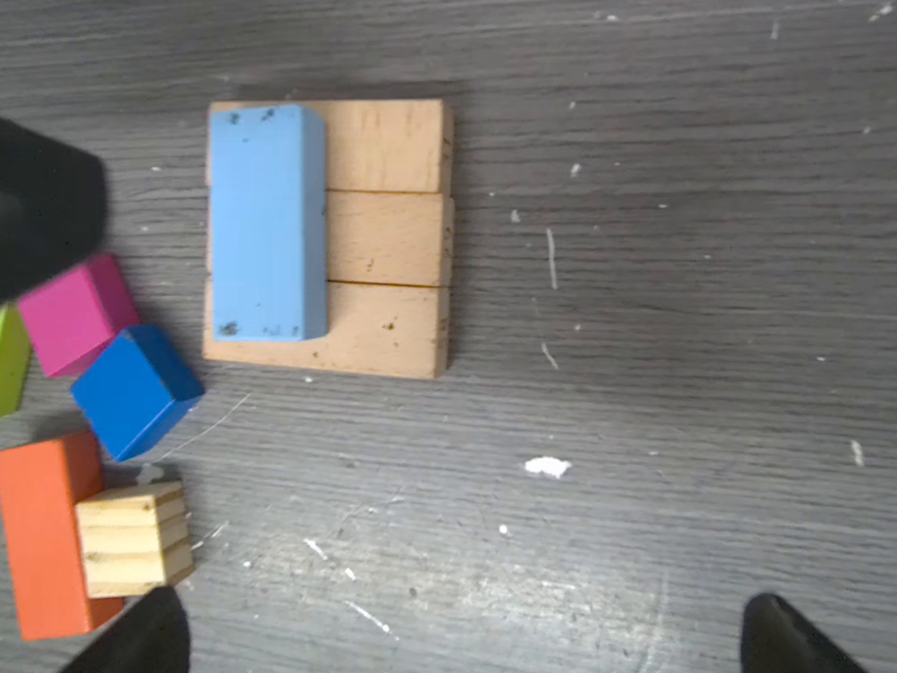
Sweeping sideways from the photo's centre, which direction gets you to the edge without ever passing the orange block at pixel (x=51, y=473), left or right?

right

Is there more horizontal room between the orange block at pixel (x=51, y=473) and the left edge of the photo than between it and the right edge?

no

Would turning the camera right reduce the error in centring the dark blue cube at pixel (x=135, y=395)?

no

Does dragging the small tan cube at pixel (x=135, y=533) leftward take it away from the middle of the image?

yes

